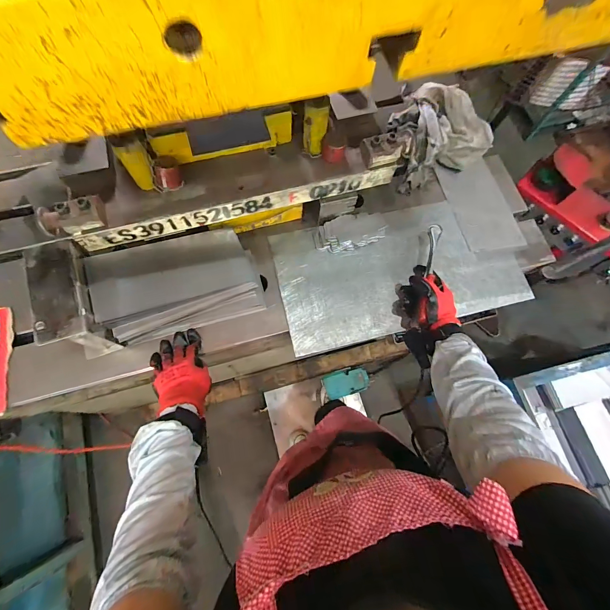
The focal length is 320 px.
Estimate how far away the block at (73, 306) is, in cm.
55.2
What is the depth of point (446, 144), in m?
0.691
